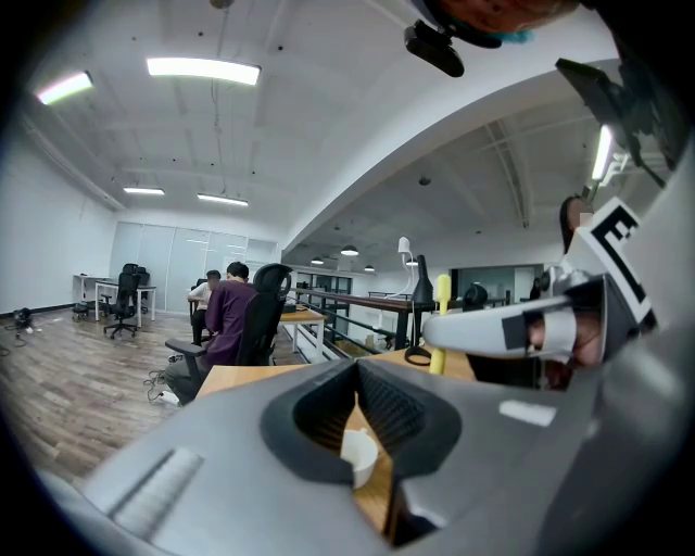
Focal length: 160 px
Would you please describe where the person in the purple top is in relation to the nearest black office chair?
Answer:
The person in the purple top is sitting on the black office chair.
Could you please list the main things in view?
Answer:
In view are a gray gripper with dark jaws, a white cup-like object, a slim yellow object, wooden-topped tables, black office chairs, seated people and ceiling lights.
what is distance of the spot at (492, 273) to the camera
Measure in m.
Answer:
4.08
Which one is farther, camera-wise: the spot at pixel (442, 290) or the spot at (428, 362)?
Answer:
spot at (428, 362)
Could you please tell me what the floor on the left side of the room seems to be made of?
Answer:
Wood or wood-look planks
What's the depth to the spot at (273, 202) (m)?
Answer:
4.18
